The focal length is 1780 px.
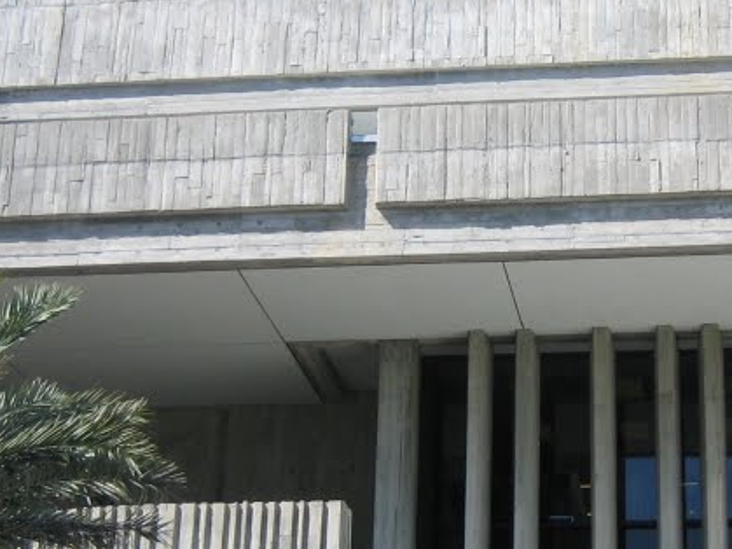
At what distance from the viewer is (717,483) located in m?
19.6

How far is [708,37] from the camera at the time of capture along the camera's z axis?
21.7 meters

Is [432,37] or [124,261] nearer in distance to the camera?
[124,261]

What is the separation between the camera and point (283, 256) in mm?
18688

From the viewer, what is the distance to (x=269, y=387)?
22.4 meters

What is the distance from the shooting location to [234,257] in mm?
18855

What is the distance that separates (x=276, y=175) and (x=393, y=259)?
1.51 meters

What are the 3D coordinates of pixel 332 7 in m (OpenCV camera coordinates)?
(-0.41, -3.38, 22.89)

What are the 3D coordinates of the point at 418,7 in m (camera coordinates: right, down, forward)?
(0.67, -3.37, 22.67)

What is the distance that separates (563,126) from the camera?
18.6 meters

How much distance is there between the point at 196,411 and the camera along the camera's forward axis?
23.3 m

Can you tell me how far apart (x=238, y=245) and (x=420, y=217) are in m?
1.92

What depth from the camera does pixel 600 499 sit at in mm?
19867

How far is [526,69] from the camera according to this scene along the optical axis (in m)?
22.1

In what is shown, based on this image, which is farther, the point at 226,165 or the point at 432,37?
the point at 432,37

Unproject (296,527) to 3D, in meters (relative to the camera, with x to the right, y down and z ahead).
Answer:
(-0.65, 2.36, 16.76)

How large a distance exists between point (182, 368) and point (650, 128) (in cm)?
681

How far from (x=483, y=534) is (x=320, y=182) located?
4.54m

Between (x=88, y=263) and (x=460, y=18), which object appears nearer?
(x=88, y=263)

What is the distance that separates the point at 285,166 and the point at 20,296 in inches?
152

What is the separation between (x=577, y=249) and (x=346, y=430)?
5694 millimetres
